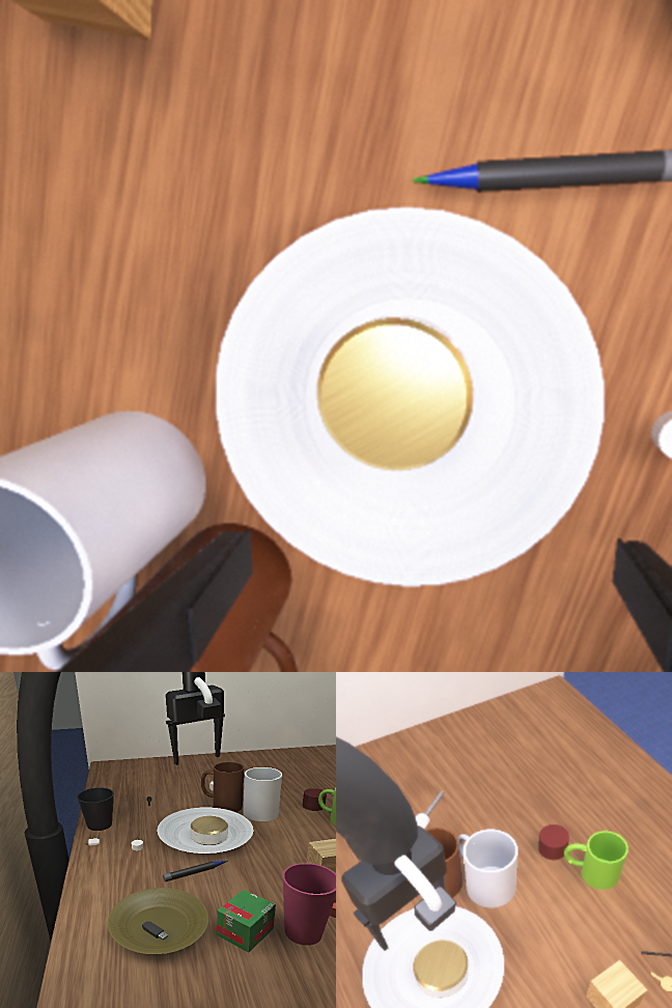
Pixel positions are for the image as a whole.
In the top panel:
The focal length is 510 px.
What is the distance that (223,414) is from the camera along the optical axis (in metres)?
0.308

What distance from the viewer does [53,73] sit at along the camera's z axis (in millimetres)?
329

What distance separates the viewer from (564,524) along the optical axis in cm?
28.9

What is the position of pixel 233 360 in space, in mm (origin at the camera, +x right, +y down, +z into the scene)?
(-55, 17, 304)

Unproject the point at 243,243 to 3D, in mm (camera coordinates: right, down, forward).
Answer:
(-49, -49, 316)

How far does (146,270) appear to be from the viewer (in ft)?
1.087

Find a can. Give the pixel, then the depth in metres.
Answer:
(395, 392), 0.265 metres

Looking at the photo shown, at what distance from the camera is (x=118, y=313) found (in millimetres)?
339

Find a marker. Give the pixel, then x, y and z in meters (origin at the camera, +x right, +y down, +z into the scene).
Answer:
(567, 172), at (0.121, -0.083, 0.256)

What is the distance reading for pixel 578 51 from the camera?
0.263 meters

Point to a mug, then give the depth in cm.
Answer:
(25, 556), 30.6 cm

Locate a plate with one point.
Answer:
(506, 434)

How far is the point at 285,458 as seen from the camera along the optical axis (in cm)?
31.3

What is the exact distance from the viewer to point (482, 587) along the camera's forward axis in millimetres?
305
